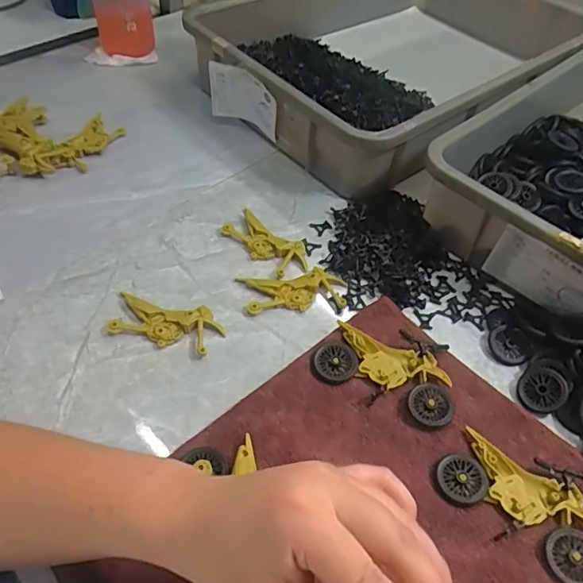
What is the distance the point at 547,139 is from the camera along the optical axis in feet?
1.99

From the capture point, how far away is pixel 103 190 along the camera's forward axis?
23.53 inches

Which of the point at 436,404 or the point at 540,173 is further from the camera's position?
the point at 540,173

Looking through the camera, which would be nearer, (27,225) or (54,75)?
(27,225)

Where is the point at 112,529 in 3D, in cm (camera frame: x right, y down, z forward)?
(-8.8, 11.7, 25.5)

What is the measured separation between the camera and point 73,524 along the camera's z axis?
0.26 meters

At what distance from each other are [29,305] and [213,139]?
320 mm

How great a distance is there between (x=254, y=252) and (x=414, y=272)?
0.543 feet

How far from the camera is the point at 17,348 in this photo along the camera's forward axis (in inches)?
17.77

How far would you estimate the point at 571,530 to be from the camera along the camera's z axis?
14.26 inches

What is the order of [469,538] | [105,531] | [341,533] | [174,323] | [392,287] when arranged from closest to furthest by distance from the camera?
[341,533]
[105,531]
[469,538]
[174,323]
[392,287]

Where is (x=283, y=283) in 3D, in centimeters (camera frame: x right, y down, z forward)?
(-0.7, -0.7, 50.6)

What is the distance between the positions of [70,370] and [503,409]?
0.37 m

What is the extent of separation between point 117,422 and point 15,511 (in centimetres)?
13.8

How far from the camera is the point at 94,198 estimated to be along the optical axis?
1.931ft

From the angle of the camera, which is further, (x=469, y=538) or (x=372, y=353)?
(x=372, y=353)

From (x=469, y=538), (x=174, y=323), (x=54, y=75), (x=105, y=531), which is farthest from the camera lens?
(x=54, y=75)

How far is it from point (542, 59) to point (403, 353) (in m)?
0.45

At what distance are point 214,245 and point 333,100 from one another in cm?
29.8

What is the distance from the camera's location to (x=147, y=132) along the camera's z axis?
69.0 cm

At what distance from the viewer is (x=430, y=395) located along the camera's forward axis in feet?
1.39

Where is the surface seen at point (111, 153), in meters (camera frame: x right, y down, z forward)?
(-0.223, -0.171, 0.638)

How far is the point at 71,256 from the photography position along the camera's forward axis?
52.4 cm
